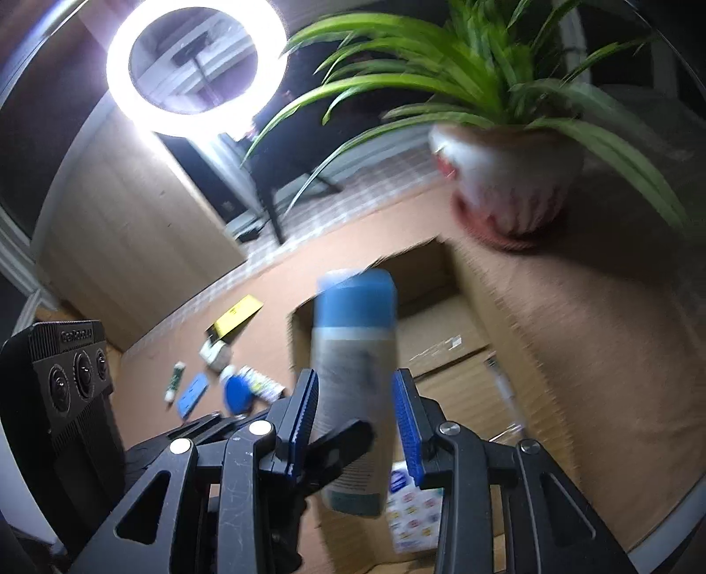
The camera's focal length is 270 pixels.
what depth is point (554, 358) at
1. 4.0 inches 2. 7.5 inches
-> 2
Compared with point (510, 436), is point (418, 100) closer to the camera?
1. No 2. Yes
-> 1
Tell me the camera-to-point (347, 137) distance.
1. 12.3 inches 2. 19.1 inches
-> 2
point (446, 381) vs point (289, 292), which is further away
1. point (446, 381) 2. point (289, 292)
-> 2
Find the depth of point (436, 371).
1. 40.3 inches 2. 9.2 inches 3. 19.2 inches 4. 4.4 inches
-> 2
